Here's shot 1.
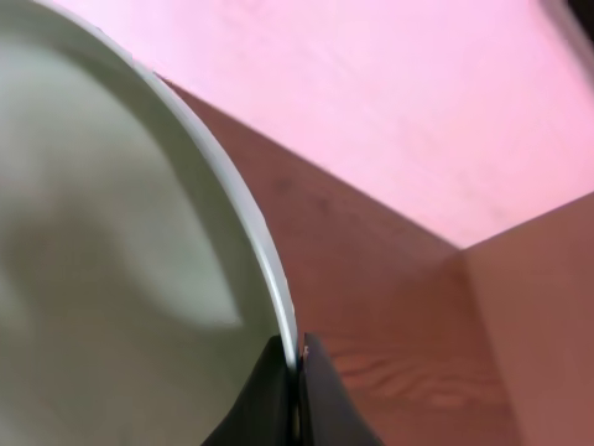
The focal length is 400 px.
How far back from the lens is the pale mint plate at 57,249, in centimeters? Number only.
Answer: 12.3
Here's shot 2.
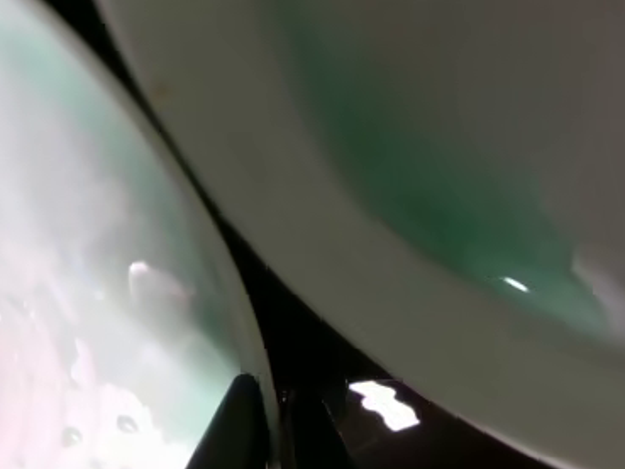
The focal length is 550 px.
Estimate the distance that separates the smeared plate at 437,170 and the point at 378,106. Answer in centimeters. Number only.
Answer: 1.3
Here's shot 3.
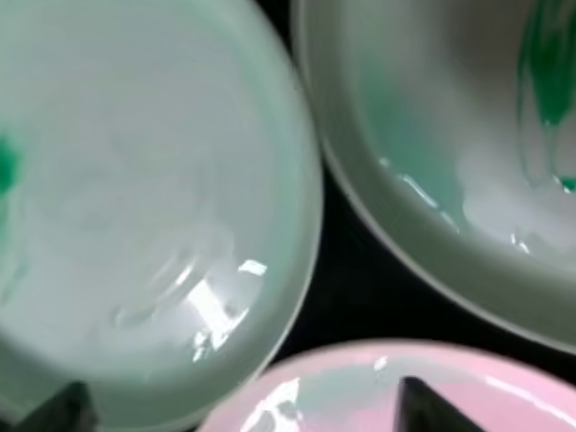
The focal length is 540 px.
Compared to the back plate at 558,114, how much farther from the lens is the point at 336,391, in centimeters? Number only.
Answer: 2.9
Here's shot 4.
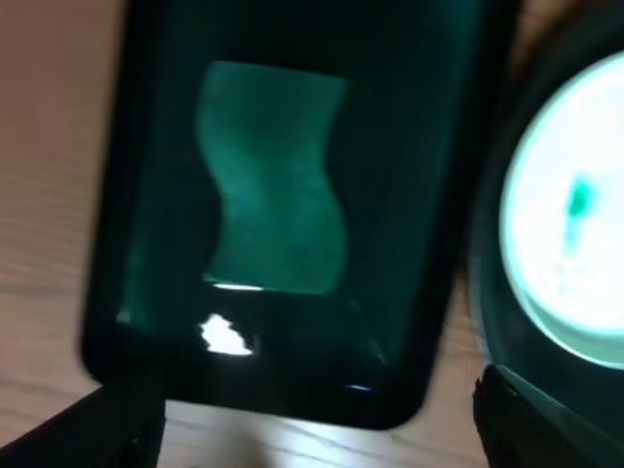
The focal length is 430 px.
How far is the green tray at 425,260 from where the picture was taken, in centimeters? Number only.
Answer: 26.0
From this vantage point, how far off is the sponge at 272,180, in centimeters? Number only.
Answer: 24.7
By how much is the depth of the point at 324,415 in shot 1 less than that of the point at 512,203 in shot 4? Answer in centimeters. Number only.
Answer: 19.0
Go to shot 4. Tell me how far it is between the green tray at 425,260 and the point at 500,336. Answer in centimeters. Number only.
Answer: 6.8
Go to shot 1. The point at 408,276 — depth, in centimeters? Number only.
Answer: 71.7
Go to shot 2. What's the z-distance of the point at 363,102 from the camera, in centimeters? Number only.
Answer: 8.3
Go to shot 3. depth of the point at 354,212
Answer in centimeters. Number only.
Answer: 17.7
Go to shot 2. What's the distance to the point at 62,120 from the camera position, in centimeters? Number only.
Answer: 8.8
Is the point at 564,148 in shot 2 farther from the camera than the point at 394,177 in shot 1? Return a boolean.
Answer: False
